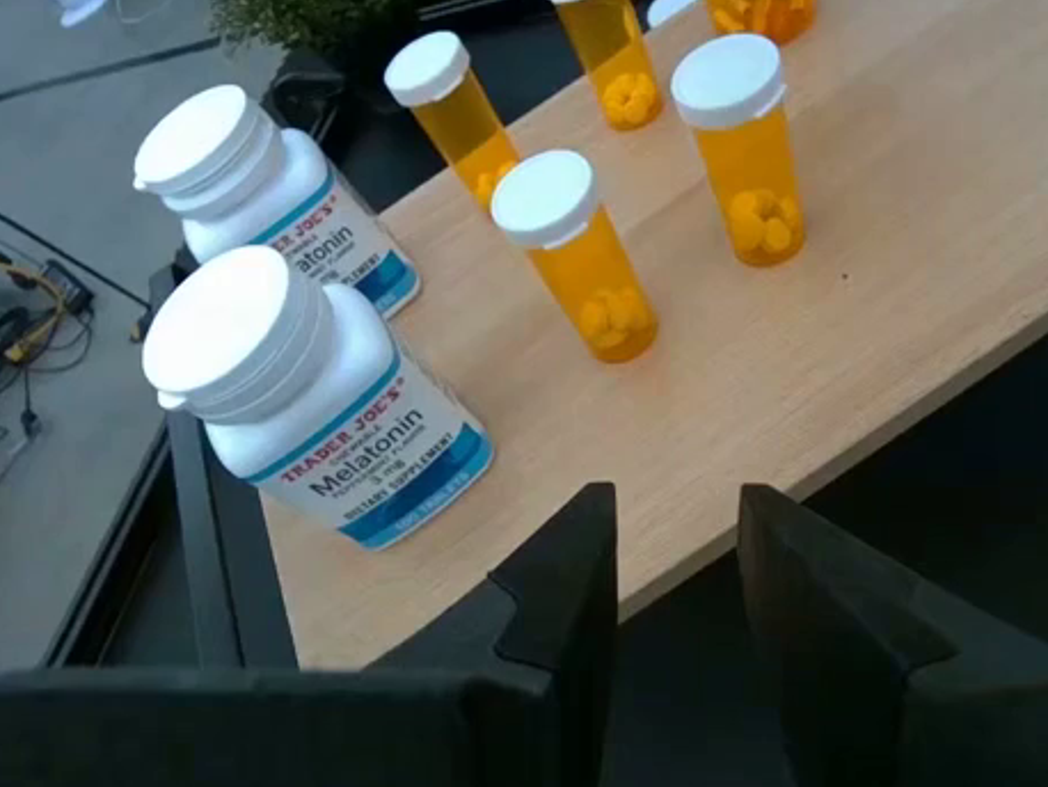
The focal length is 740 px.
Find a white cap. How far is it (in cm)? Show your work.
Pixel: (726, 88)
Opposite edges: (673, 99), (780, 64)
Size in the image = √((780 − 673)² + (99 − 64)²) = 113 px
Real size ≈ 2.6 cm
Depth = focal length × real size / size in the image = 740 × 2.6 / 113 = 17.0 cm
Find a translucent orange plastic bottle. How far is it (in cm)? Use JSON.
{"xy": [548, 213], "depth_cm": 17.2}
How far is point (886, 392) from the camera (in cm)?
18.7
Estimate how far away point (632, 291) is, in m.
0.207
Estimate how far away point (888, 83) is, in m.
0.241
